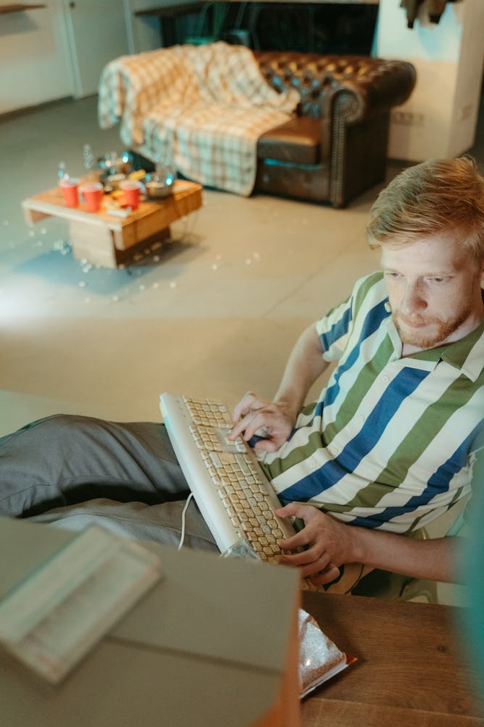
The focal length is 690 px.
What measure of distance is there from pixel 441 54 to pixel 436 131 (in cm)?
48

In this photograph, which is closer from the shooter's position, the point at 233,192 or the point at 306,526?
the point at 306,526

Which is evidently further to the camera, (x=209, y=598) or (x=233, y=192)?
(x=233, y=192)

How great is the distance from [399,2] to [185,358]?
311 cm

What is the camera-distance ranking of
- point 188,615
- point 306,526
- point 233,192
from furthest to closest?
point 233,192, point 306,526, point 188,615

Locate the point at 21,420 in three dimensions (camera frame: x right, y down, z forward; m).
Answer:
(-0.76, 0.20, 2.37)

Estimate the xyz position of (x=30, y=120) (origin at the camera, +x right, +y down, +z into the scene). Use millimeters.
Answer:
(-2014, -2318, 6564)

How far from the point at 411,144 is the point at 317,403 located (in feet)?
12.7

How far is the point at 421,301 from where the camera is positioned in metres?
1.18

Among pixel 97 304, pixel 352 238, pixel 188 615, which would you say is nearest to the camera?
pixel 188 615

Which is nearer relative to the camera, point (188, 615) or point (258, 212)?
point (188, 615)

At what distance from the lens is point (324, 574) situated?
3.91ft

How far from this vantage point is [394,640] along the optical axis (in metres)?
0.97

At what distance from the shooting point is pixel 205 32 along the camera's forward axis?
7.98m

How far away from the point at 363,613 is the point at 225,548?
24 cm

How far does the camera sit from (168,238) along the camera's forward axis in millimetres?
3895

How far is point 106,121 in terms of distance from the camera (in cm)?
481

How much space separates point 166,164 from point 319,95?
1.50m

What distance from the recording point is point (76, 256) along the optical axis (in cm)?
368

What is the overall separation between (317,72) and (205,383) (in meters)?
2.99

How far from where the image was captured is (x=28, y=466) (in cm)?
131

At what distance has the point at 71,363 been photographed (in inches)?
109

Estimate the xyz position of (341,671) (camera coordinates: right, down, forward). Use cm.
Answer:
(13, 41, 92)
